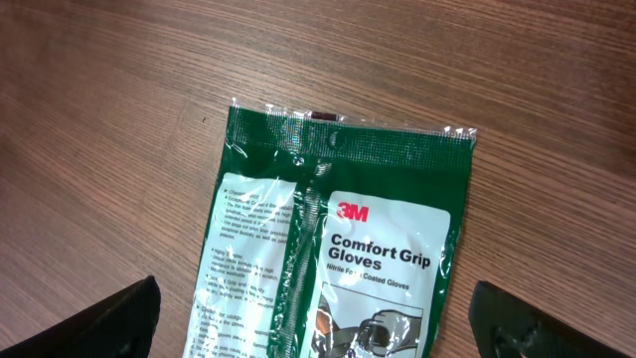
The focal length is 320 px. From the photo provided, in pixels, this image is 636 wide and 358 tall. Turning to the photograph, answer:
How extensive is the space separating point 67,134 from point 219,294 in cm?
18.8

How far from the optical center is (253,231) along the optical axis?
181 mm

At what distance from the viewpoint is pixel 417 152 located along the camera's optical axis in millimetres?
169

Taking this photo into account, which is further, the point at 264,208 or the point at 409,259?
the point at 264,208

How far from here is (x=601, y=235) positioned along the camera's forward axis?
145 millimetres

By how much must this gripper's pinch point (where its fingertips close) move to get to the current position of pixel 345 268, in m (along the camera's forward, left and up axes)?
(0.065, -0.015, -0.010)

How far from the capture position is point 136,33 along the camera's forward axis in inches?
9.64

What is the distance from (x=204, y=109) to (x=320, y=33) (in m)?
0.091

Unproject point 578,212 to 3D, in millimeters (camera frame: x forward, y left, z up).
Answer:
(149, -123, -16)

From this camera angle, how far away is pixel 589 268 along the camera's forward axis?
0.477ft

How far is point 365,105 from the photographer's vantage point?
0.185 m

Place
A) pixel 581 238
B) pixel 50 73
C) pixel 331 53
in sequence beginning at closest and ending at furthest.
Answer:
pixel 581 238, pixel 331 53, pixel 50 73

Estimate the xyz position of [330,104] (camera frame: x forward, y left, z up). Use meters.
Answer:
(0.191, -0.009, 0.043)

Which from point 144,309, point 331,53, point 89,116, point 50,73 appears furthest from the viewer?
point 50,73

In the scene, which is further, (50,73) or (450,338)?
(50,73)

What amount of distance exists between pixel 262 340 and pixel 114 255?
0.423 feet

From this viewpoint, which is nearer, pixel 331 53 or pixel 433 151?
pixel 433 151

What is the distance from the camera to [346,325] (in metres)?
0.155

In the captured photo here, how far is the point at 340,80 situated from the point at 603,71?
129mm

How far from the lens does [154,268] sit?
0.213 m

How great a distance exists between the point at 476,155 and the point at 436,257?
0.056 m

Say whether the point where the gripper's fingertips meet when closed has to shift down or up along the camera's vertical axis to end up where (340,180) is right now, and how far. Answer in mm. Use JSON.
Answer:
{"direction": "up", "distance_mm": 33}

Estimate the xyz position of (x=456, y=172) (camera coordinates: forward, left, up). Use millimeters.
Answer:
(163, -72, 3)

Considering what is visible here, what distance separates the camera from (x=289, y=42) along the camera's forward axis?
0.205 meters

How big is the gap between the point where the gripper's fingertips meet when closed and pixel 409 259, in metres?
0.074

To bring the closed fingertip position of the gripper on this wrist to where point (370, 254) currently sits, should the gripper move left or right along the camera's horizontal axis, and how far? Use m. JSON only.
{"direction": "right", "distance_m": 0.027}

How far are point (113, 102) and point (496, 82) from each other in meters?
0.258
